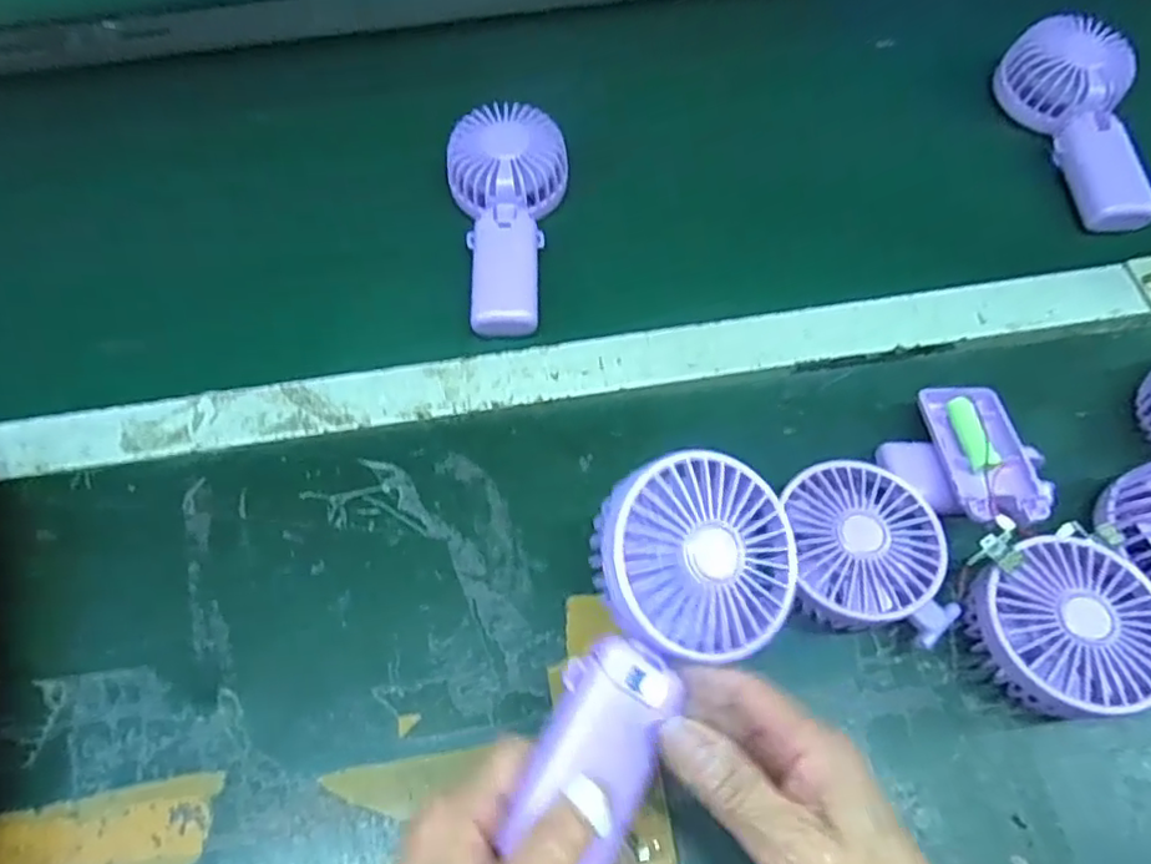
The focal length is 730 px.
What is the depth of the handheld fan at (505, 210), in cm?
51.4
